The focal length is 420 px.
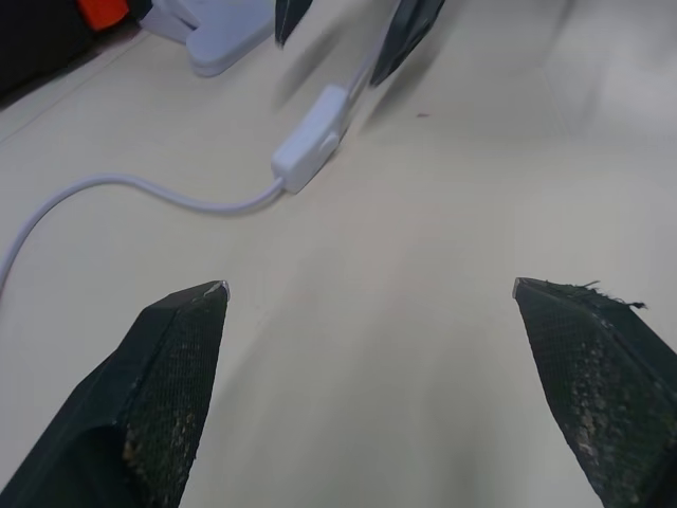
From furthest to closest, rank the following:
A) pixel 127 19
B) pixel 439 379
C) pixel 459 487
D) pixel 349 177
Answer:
pixel 127 19
pixel 349 177
pixel 439 379
pixel 459 487

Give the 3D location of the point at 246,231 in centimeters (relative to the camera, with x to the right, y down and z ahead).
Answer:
(-4.5, -1.2, 20.8)

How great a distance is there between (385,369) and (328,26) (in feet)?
0.82

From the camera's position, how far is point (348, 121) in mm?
241

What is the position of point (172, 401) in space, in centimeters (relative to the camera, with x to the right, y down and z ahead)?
(-2.8, 2.4, 6.9)

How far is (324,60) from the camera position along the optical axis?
0.900 feet

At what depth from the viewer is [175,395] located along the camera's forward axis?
0.07m

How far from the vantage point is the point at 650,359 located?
6.3 cm

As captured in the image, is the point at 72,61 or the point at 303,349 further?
the point at 72,61

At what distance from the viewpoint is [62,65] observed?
303 millimetres

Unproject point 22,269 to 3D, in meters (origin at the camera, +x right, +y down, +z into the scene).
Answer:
(-0.163, 0.007, 0.213)

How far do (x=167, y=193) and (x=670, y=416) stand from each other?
8.87 inches

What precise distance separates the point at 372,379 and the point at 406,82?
182 millimetres

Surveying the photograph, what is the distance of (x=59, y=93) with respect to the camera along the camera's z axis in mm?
295

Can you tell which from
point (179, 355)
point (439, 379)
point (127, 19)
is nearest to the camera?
point (179, 355)

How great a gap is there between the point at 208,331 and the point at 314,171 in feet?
0.48

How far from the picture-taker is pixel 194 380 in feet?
0.26

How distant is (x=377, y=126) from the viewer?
0.24m

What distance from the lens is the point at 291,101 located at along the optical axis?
25.7cm

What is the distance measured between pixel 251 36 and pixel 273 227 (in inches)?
6.40

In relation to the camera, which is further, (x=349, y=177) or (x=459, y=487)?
(x=349, y=177)
